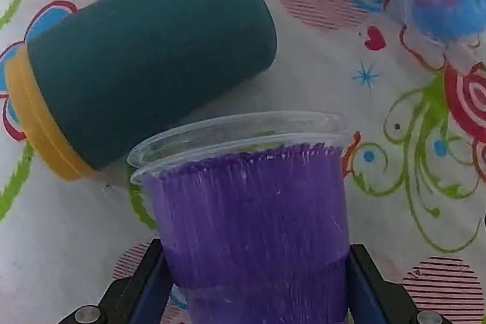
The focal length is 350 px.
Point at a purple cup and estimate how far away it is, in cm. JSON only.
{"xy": [246, 192], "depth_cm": 8.9}
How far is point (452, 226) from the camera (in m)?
0.154
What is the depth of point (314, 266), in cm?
9.2
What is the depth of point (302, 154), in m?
0.093
